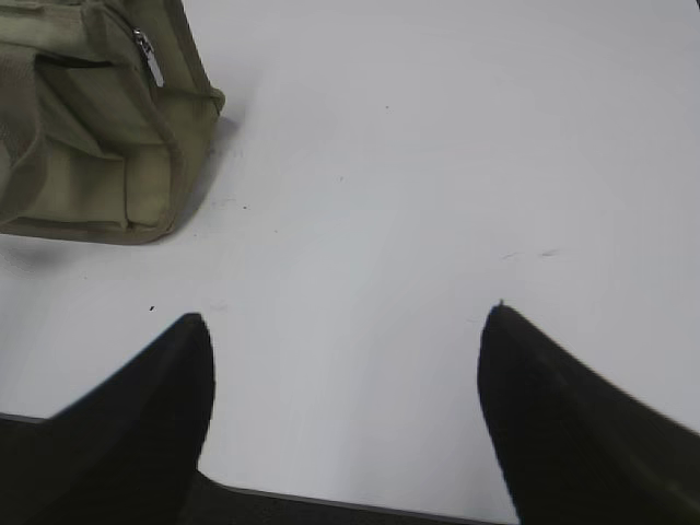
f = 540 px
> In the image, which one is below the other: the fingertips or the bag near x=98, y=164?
The fingertips.
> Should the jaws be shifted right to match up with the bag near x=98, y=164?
No.
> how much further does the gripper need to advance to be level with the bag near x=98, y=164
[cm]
About 28.5cm.
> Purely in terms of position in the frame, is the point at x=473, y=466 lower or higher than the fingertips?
Lower.
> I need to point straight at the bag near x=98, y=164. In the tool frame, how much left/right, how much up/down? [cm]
Left 17.4cm, down 3.7cm.
